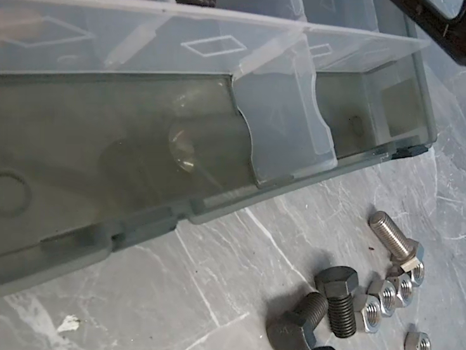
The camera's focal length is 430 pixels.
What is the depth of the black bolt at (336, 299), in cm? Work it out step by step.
Physical size ~ 4.2 cm
Edge pixels: (336, 266), (336, 336)
Size in pixels = 336 - 266 = 70 px
Depth = focal length * physical size / size in pixels = 430 * 4.2 / 70 = 25.8 cm
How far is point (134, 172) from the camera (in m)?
0.188
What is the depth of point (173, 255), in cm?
20.0
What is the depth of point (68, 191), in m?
0.166
